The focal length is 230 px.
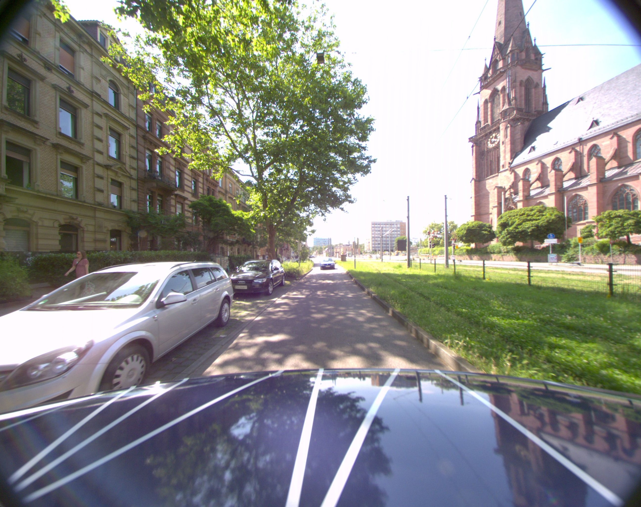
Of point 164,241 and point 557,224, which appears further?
point 557,224

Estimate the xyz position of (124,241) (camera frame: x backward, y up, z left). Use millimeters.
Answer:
(-17661, 1105, 15498)

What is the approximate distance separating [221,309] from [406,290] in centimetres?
695

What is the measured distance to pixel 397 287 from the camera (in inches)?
391

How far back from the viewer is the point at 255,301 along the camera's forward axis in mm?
8697

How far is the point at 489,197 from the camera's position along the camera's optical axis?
189ft

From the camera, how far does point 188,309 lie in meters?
3.75

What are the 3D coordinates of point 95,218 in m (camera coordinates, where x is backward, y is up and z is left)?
(-15.30, 2.51, 15.36)

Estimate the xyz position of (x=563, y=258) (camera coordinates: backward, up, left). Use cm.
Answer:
(-2804, -31, -3007)

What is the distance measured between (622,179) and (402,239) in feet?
122

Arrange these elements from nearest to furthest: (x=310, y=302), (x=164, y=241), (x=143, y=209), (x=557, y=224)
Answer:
(x=310, y=302)
(x=164, y=241)
(x=143, y=209)
(x=557, y=224)

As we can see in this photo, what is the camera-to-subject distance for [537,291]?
28.8 ft

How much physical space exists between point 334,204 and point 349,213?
2752mm

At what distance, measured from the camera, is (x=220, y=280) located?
5423 mm

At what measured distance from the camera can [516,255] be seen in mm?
34712

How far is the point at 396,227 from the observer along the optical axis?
45759 mm

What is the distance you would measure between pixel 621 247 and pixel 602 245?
7.37 feet

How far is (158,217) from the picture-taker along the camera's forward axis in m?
17.6

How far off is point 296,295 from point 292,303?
1722 mm

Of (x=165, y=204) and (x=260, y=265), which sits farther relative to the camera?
(x=165, y=204)

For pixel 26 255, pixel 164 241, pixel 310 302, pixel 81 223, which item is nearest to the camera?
pixel 310 302

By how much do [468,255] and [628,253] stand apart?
23999 mm

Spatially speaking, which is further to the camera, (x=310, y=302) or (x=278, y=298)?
(x=278, y=298)
